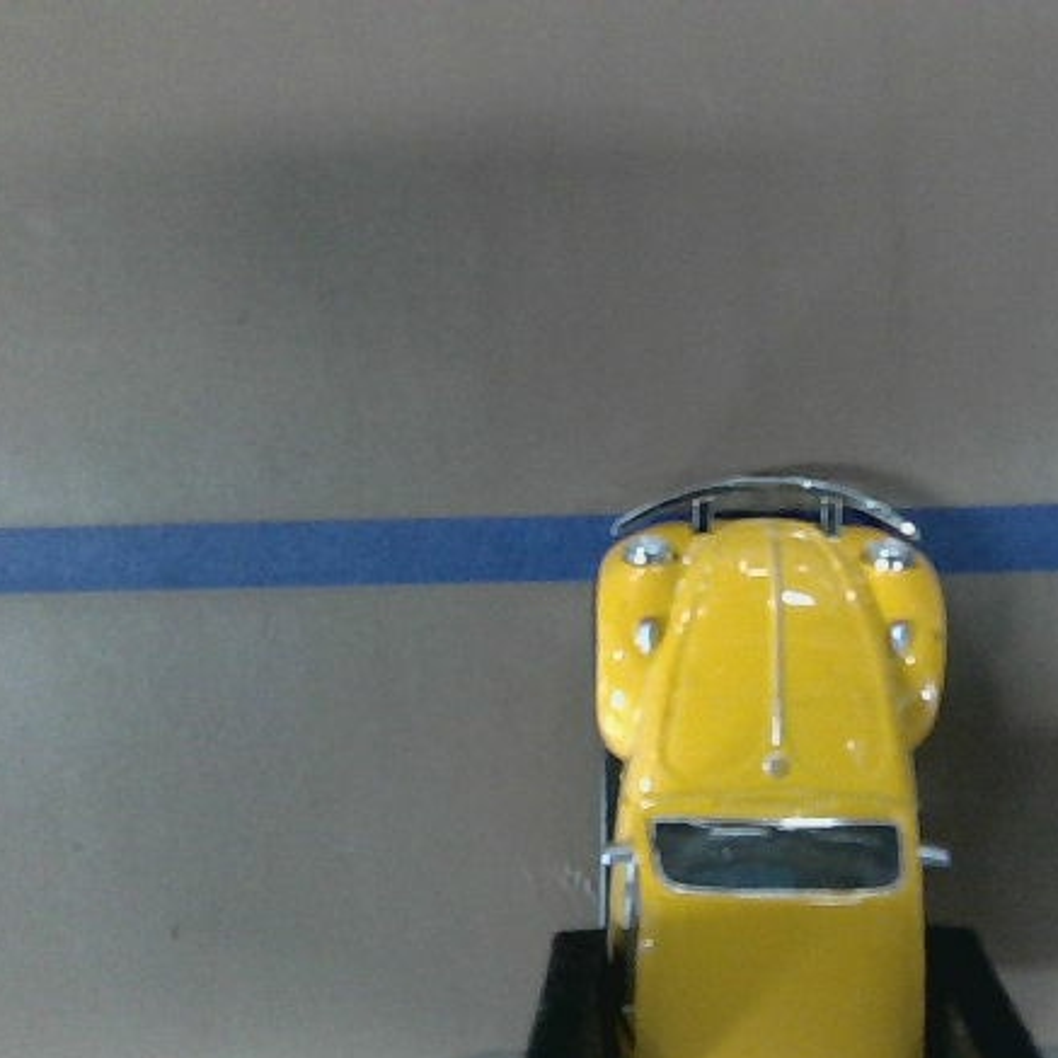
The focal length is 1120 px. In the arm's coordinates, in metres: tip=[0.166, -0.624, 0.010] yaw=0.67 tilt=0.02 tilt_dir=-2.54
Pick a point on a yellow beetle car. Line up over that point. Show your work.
Yellow beetle car: at (771, 616)
Where the gripper would land: (775, 987)
Offset right in the picture ~ -0.001 m
Offset up in the picture ~ 0.055 m
Picture right, in the arm's axes = (cos(yaw), sin(yaw)) = (cos(0.67), sin(0.67)) = (0.784, 0.621)
Picture up, in the arm's axes = (-sin(yaw), cos(yaw)) = (-0.621, 0.784)
Move = offset right * picture right + offset up * picture up = -0.001 * (0.784, 0.621) + 0.055 * (-0.621, 0.784) = (-0.035, 0.042) m
Target = tip + move = (0.166, -0.624) + (-0.035, 0.042) = (0.131, -0.582) m
Distance to move = sqrt((-0.035)**2 + 0.042**2) = 0.055 m
Lined up before the move (within 0.02 m)? 0.055 >= 0.02, so no
